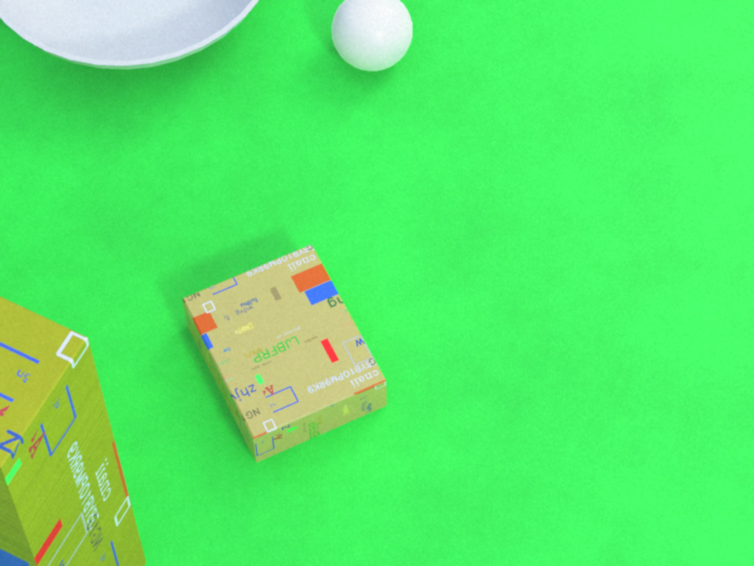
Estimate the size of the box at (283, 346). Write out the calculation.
Actual span ≈ 8.9 cm
Opposite edges: (246, 272), (325, 431)
Span in pixels = √((325 − 246)² + (431 − 272)²) = 178 px
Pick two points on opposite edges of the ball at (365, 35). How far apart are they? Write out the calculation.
Actual span ≈ 4.2 cm
Opposite edges: (332, 35), (411, 35)
Span in pixels = 411 − 332 = 79 px
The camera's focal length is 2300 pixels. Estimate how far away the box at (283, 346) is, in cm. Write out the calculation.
Distance from the camera = focal length × actual span / span in pixels = 2300 × 8.9 / 178 = 115.0 cm
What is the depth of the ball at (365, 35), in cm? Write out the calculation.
Distance from the camera = focal length × actual span / span in pixels = 2300 × 4.2 / 79 = 122.3 cm
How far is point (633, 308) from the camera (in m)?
1.153
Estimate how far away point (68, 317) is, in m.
1.155
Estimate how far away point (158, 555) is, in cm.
109.0
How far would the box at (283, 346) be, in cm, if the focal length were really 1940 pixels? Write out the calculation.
Distance from the camera = focal length × actual span / span in pixels = 1940 × 8.9 / 178 = 97.0 cm
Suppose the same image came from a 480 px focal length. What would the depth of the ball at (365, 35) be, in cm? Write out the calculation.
Distance from the camera = focal length × actual span / span in pixels = 480 × 4.2 / 79 = 25.5 cm
